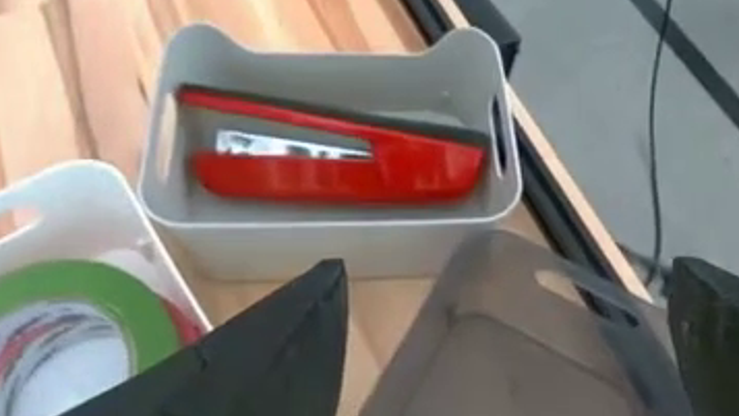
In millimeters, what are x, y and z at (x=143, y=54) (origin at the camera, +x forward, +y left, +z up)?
(493, 158, 110)

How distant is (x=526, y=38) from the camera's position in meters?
1.668

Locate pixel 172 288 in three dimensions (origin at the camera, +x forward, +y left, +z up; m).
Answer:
(0.345, 0.095, -0.039)

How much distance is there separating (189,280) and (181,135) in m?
0.084

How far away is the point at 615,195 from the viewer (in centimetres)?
143.2

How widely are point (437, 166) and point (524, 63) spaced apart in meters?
1.319

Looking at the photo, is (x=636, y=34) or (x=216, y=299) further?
(x=636, y=34)

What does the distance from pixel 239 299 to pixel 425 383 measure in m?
0.118

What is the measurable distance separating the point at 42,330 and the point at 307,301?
12.26 inches

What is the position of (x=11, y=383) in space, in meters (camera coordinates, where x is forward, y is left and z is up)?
(0.357, 0.174, -0.086)

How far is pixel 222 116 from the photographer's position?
0.408 meters

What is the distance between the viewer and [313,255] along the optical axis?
370 mm

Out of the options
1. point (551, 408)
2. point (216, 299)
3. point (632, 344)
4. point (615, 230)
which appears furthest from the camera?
point (615, 230)

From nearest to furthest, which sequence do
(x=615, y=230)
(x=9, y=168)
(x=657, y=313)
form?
(x=657, y=313) → (x=9, y=168) → (x=615, y=230)

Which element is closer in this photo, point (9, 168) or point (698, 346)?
point (698, 346)

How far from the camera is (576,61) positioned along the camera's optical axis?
163.4 cm

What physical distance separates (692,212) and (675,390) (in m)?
1.232

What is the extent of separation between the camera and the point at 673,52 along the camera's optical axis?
1654 mm

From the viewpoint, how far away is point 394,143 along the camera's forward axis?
0.397 m

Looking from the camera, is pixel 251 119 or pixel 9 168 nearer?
pixel 251 119

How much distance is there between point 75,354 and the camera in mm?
373

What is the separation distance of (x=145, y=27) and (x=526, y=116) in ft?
0.935

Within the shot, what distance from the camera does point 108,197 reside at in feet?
1.186
